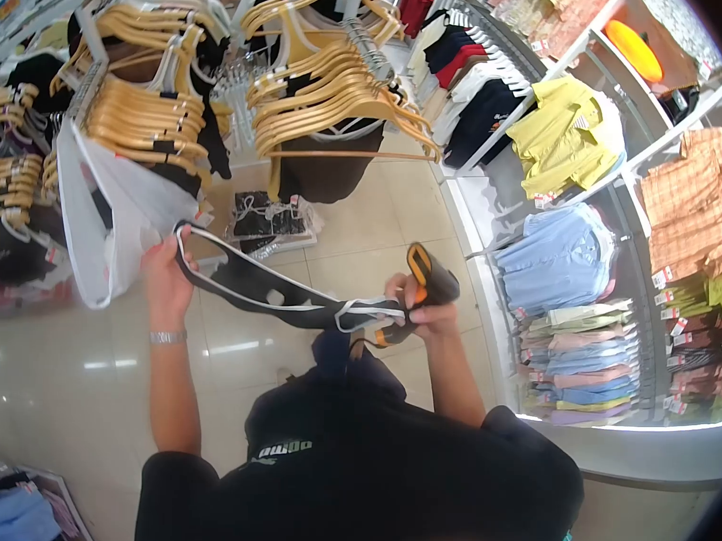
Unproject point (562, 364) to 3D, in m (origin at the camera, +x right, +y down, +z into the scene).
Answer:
(0.886, 0.400, 0.994)

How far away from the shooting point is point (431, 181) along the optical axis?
1.71m

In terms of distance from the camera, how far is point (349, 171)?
0.81 m

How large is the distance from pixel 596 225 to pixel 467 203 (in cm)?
84.7

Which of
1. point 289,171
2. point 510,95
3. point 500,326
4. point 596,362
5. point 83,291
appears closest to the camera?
point 83,291

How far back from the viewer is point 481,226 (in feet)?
5.25

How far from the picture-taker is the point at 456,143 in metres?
1.52

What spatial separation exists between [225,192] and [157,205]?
2.615 ft

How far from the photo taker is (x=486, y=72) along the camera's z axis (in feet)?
3.64

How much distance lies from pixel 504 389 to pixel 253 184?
182.3 cm

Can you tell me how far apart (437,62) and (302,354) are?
5.664 ft

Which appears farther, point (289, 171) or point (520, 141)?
point (520, 141)

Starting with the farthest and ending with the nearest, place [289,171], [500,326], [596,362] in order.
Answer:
1. [500,326]
2. [596,362]
3. [289,171]

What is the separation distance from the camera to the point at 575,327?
0.96 meters

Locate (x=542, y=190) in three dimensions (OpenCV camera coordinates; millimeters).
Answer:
(816, -352, 1078)

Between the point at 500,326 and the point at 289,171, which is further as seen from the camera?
the point at 500,326

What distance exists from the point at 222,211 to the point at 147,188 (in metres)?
0.86

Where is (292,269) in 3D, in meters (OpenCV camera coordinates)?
(-0.337, -0.005, 1.406)

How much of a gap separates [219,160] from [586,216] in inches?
53.94

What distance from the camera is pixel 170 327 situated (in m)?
0.35

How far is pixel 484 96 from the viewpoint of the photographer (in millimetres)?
1180

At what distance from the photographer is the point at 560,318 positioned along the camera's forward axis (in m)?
1.01

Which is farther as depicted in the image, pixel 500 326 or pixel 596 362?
pixel 500 326
